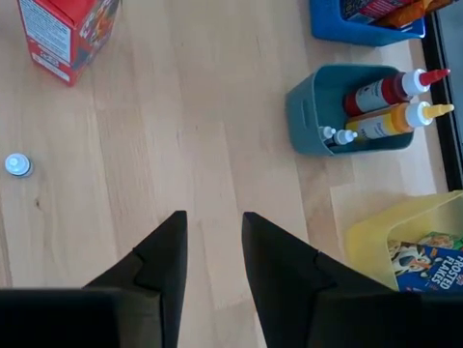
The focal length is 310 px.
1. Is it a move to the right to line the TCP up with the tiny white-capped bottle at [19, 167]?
No
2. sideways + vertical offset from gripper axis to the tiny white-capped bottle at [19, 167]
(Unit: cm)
You'd move 14.9 centimetres left and 3.0 centimetres down.
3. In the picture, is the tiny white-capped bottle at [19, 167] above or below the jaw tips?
The tiny white-capped bottle at [19, 167] appears above the jaw tips in the picture.
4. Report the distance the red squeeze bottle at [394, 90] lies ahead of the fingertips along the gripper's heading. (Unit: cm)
27.8 centimetres forward.
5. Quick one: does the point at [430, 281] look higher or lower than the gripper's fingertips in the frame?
The point at [430, 281] is lower in the frame.
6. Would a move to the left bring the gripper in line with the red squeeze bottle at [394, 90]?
No
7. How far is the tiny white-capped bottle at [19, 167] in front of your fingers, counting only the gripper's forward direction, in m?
Roughly 0.144 metres ahead of the tips.
